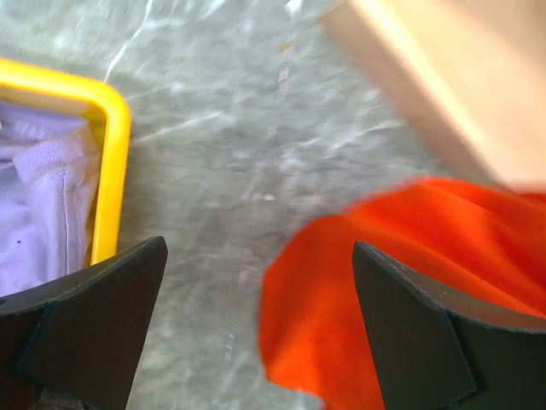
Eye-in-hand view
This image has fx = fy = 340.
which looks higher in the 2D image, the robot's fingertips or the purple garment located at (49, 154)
The purple garment located at (49, 154) is higher in the 2D image.
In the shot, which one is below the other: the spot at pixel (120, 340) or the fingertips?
In the shot, the spot at pixel (120, 340) is below the fingertips.
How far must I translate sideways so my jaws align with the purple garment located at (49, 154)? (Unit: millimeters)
Should be 111 mm left.
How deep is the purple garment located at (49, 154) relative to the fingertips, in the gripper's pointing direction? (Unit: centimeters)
Close to 4.8 cm.
